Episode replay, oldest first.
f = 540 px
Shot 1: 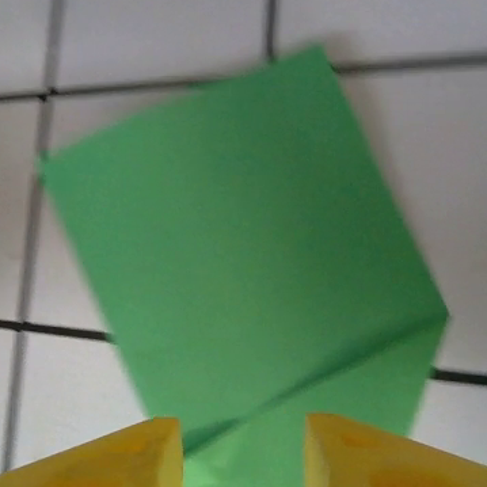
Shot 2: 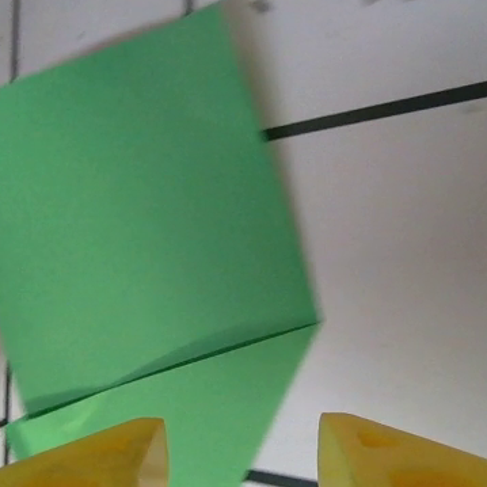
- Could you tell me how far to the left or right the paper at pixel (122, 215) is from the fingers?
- Left 3.7 cm
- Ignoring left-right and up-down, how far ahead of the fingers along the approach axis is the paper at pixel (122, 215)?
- 9.4 cm
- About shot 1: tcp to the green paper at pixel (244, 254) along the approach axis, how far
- 8.8 cm
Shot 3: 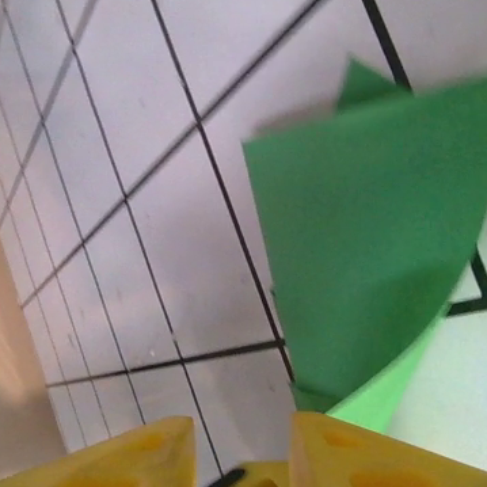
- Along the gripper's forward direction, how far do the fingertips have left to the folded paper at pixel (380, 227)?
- 8.0 cm
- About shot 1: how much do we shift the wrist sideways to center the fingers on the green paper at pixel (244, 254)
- Right 0.3 cm
